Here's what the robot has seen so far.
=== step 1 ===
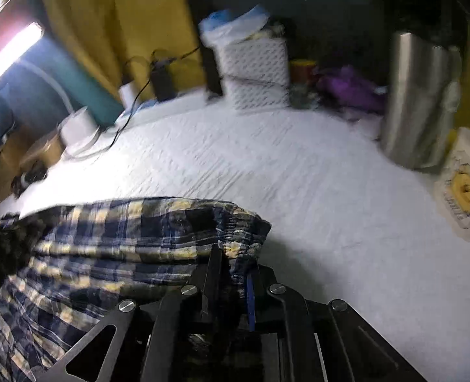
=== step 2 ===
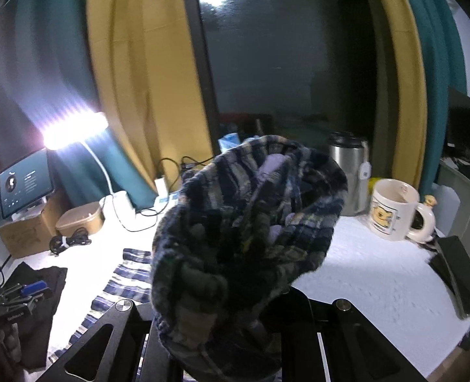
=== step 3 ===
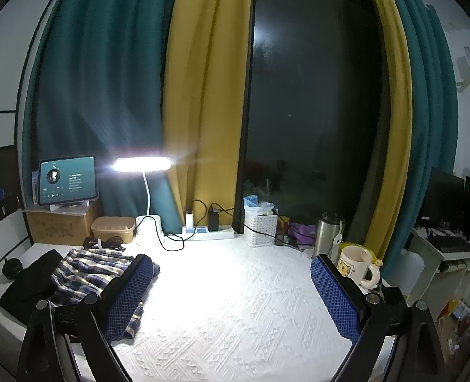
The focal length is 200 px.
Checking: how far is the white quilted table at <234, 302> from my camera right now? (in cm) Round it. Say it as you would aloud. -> Forty-one centimetres
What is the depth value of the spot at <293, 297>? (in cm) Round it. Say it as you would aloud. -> Forty-three centimetres
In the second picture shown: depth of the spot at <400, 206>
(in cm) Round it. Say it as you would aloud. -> Twenty-four centimetres
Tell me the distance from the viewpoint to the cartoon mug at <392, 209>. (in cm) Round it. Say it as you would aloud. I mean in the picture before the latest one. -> Twenty-five centimetres
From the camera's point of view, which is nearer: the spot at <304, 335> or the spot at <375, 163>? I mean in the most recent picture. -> The spot at <304, 335>
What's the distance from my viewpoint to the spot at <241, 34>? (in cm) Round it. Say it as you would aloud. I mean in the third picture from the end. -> Twenty-one centimetres
